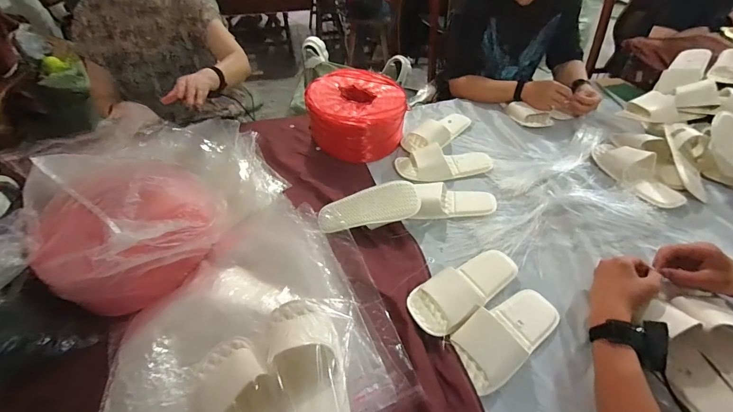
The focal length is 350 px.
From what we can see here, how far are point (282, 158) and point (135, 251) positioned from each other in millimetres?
469

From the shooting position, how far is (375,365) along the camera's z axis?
1.652 ft

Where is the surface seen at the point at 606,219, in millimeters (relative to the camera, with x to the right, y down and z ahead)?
(502, 27, 723)

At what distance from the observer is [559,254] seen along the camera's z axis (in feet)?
2.24

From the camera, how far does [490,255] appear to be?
2.230ft

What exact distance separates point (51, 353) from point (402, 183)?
678 millimetres

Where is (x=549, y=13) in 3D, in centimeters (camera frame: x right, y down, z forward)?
(57.6, -60.7, 108.5)

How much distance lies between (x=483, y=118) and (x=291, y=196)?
60.5cm

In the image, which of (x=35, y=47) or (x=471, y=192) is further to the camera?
(x=35, y=47)

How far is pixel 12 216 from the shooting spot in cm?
55.0

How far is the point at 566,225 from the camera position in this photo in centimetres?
72.1

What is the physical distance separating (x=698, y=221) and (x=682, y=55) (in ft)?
1.96

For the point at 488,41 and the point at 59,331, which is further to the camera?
the point at 488,41

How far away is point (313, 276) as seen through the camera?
0.61m

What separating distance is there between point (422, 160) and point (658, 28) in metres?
1.10

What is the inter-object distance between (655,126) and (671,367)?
0.67 m

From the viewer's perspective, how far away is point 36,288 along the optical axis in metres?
0.54

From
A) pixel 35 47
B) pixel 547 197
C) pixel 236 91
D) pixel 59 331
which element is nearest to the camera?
pixel 59 331

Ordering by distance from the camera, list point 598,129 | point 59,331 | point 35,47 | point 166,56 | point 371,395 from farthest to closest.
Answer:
point 35,47
point 166,56
point 598,129
point 59,331
point 371,395

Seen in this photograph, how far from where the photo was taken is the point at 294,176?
872 millimetres

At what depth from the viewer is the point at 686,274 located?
57.7 cm

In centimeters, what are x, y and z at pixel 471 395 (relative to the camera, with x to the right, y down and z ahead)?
(15.8, 28.4, 51.7)
